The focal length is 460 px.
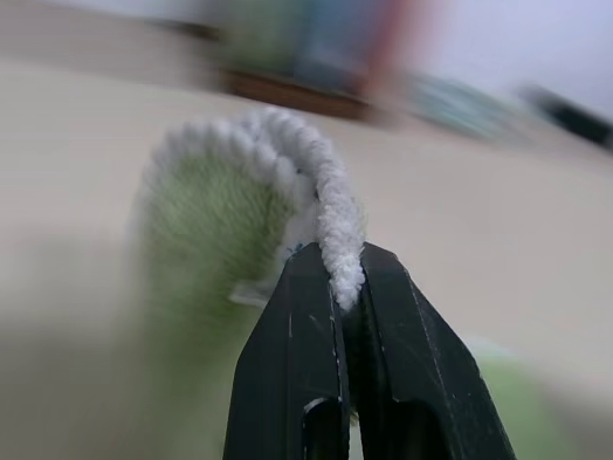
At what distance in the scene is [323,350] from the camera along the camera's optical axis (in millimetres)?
63

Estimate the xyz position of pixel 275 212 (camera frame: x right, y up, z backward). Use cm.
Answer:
(-0.7, 0.4, -10.8)

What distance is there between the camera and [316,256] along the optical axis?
8.0 centimetres

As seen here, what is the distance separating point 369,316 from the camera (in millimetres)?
69

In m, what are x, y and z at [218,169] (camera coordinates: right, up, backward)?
(-0.021, 0.015, -0.112)

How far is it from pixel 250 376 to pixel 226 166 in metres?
0.06

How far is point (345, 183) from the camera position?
90mm

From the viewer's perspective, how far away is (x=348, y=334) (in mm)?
73

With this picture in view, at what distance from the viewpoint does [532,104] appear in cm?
86.3

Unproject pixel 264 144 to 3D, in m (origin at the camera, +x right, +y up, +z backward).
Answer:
(-0.009, 0.019, -0.103)

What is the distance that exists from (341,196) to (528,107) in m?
0.90

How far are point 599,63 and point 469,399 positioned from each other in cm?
105.1

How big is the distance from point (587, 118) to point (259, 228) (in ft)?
3.01

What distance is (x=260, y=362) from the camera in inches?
2.47

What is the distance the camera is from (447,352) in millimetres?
66

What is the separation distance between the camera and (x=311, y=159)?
0.311 feet
